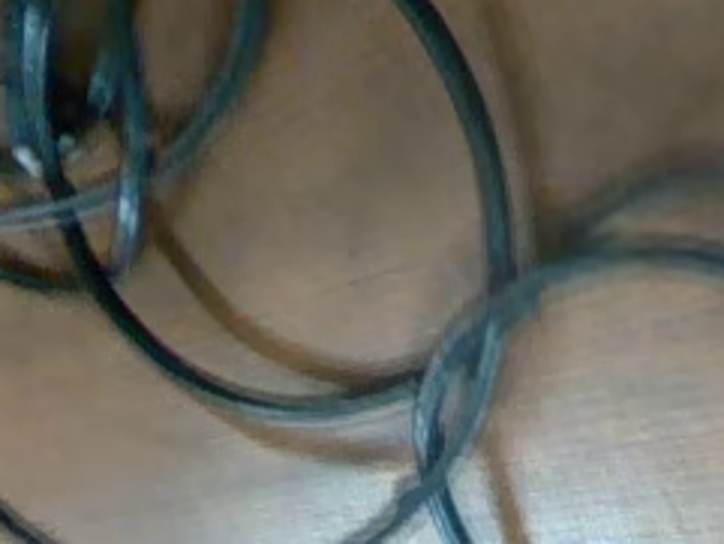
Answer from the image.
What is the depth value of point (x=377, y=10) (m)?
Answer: Approximately 0.203 meters
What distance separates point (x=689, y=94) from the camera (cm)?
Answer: Approximately 16.3 centimeters
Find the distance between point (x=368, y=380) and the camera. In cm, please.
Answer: Approximately 23.3 centimeters
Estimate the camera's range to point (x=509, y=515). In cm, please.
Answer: Approximately 21.5 centimeters
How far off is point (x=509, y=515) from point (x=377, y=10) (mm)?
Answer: Approximately 112 millimeters
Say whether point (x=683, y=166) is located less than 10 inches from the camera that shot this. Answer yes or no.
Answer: Yes
